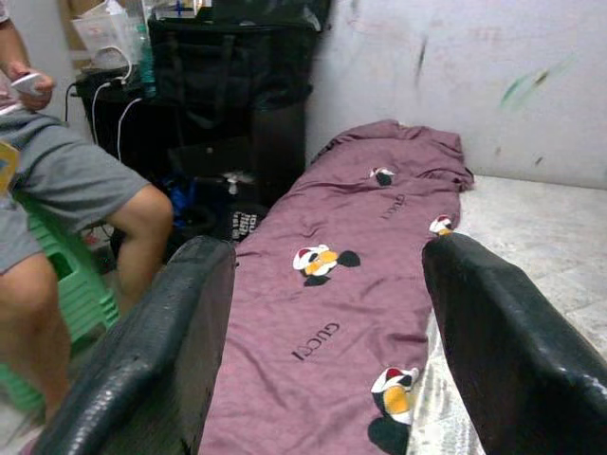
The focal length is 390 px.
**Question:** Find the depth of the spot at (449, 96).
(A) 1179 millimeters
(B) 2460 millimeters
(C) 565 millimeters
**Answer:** (A) 1179 millimeters

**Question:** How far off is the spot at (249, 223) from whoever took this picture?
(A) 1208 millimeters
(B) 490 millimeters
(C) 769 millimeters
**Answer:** (A) 1208 millimeters

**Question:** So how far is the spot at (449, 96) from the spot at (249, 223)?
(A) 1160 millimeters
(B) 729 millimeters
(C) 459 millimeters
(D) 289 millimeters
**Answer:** (B) 729 millimeters

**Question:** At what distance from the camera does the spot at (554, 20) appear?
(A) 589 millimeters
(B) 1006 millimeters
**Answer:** (B) 1006 millimeters

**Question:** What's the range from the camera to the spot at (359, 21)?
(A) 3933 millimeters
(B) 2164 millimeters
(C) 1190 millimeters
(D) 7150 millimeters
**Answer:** (C) 1190 millimeters

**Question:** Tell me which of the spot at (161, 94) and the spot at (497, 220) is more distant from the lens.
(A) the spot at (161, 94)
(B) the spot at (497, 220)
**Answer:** (A) the spot at (161, 94)

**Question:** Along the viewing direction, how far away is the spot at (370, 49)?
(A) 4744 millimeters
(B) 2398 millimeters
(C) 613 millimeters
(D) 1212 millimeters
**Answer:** (D) 1212 millimeters

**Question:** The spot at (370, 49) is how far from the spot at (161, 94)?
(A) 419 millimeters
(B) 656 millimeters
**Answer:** (B) 656 millimeters

